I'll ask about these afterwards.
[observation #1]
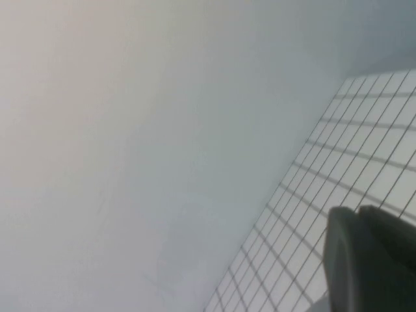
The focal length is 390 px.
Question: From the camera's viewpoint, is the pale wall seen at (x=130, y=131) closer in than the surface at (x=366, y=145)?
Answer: No

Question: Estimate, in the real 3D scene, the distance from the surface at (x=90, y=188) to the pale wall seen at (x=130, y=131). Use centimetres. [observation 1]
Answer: 13 centimetres

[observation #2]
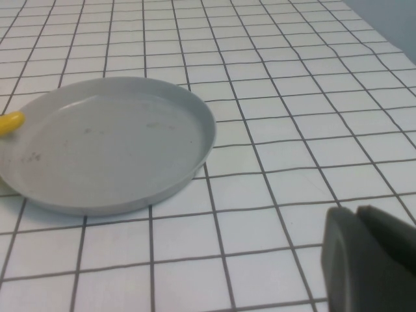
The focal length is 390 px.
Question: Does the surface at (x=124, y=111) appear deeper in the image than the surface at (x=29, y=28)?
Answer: No

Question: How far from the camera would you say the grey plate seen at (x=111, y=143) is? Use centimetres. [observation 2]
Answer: 37 centimetres

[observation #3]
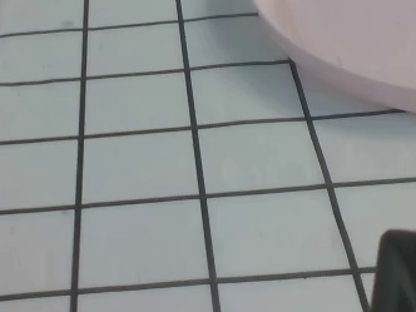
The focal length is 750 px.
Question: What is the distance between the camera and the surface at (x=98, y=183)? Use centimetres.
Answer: 31 centimetres

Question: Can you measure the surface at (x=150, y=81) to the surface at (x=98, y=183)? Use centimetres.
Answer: 7 centimetres

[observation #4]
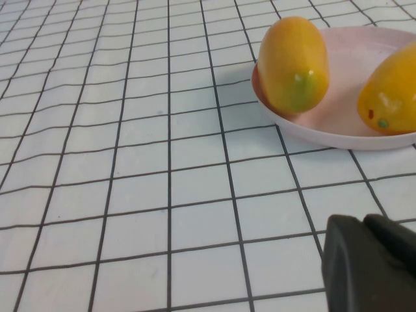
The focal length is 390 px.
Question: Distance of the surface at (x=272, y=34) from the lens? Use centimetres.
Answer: 34 centimetres

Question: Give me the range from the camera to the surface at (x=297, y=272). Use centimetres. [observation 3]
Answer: 27 centimetres

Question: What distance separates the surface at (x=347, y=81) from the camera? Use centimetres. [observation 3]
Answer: 32 centimetres

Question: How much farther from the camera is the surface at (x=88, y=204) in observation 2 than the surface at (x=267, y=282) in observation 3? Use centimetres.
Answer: 4 centimetres

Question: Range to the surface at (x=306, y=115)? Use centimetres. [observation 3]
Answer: 33 centimetres

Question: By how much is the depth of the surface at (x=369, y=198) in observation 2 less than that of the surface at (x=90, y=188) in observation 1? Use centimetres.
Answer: 40 centimetres

